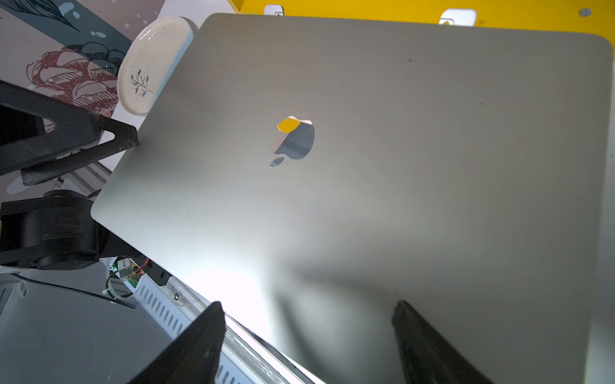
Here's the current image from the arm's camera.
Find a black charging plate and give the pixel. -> Not in this picture
Where in the image can you see the laptop lid? -> (x=382, y=199)
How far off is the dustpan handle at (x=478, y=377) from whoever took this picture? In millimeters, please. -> No dustpan handle in view
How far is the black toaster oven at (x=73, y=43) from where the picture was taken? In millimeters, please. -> Not in the image
Tell me which of point (x=395, y=269) and point (x=342, y=164) is more distant from the lens. -> Point (x=342, y=164)
